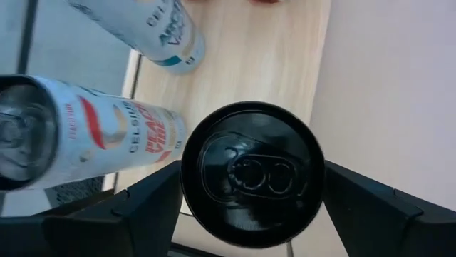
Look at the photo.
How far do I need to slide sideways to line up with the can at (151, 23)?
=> 2.6 in left
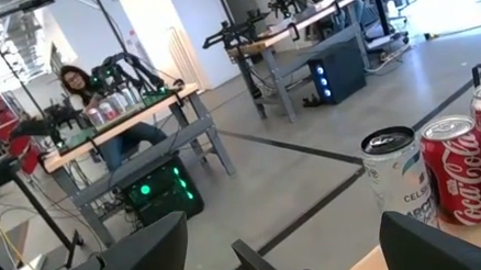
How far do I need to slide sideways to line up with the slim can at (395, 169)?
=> 5.2 in right
